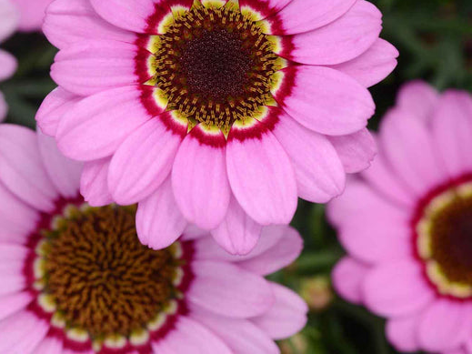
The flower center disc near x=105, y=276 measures 2.3 centimeters across.
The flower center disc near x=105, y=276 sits 20.1 centimeters from the camera.
